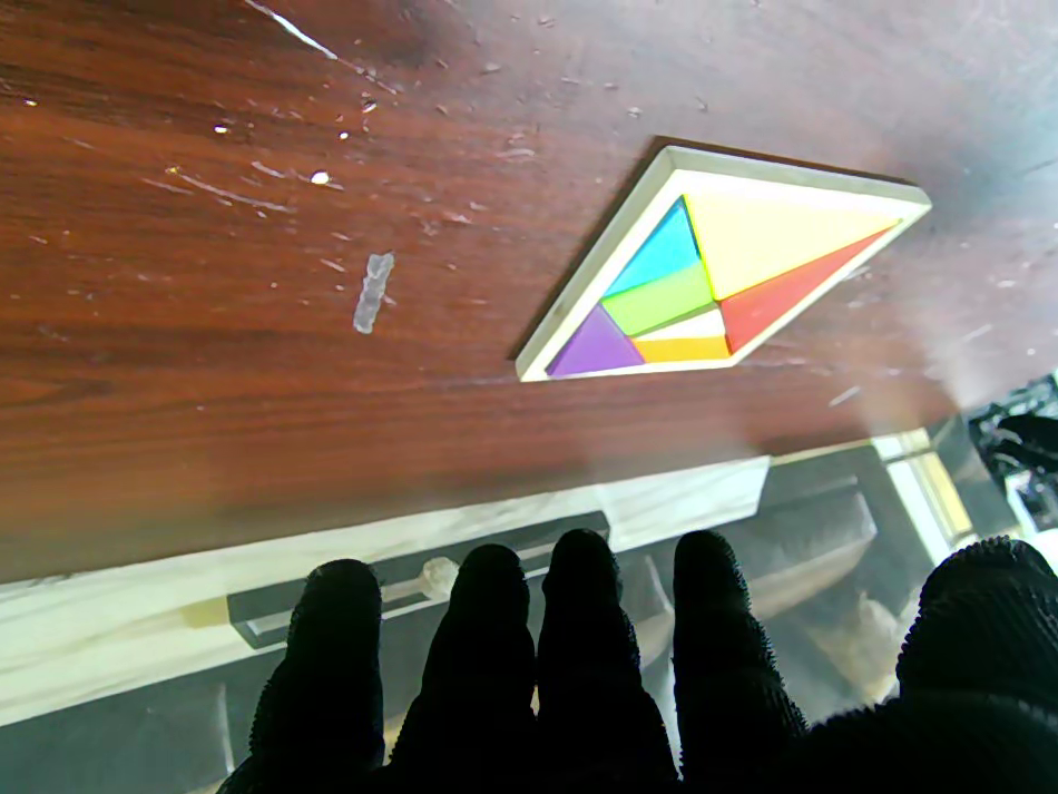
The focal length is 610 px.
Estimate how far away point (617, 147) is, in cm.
21.2
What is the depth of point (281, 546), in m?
0.531
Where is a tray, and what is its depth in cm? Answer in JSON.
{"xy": [601, 273], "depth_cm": 26.8}
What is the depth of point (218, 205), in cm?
18.4
